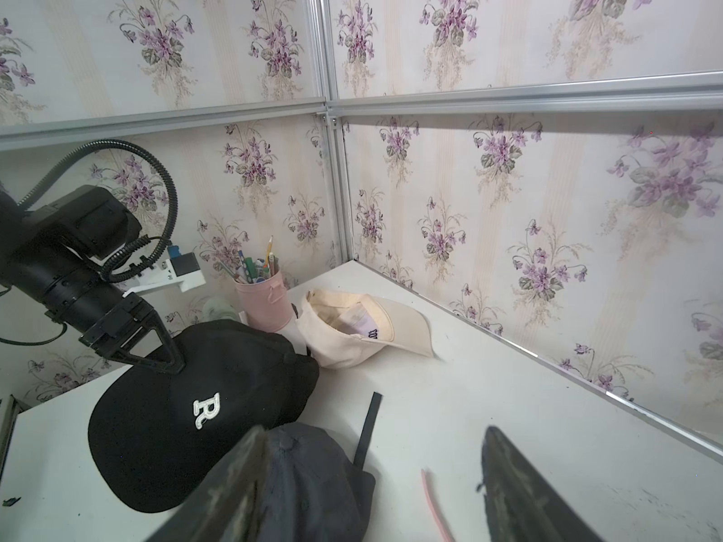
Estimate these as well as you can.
Is the distance from the camera to the surface at x=151, y=119 greater than the distance to the surface at x=22, y=128?
yep
Is the distance from the camera to the surface at x=141, y=315 greater than the distance to the surface at x=466, y=383?
nope
Is the distance from the camera to the surface at x=561, y=208 greater than the distance to the surface at x=273, y=165?
nope
Find the real distance, not the image one, between the surface at x=151, y=119 and the surface at x=273, y=165. [centimeters]
25.0 cm
Compute the norm of the vector from the surface at x=92, y=294 to the surface at x=141, y=315. [centimeters]
5.1 cm
distance the surface at x=561, y=208 and the surface at x=466, y=383
[centimeters]
29.4 cm
If I'm looking through this camera, how far away is the surface at x=92, y=294, in centimeters?
34.4 cm
